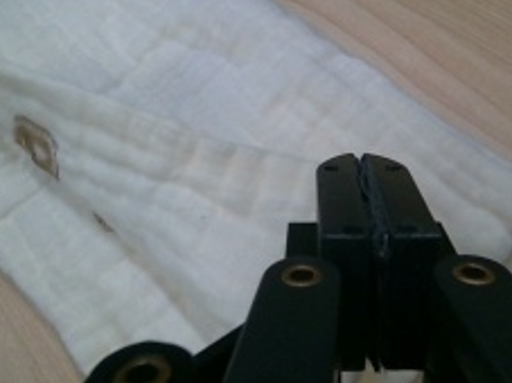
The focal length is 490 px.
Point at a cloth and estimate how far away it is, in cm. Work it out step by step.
Location: (140, 104)
Edges: (51, 320), (272, 1)
Span in the image = √((272 - 51)² + (320 - 1)²) = 388 px
Actual span ≈ 13.5 cm
Depth = focal length · actual span / span in the image = 490 · 13.5 / 388 = 17.0 cm
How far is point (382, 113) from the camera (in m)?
0.155
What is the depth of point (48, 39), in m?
0.206
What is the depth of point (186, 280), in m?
0.135
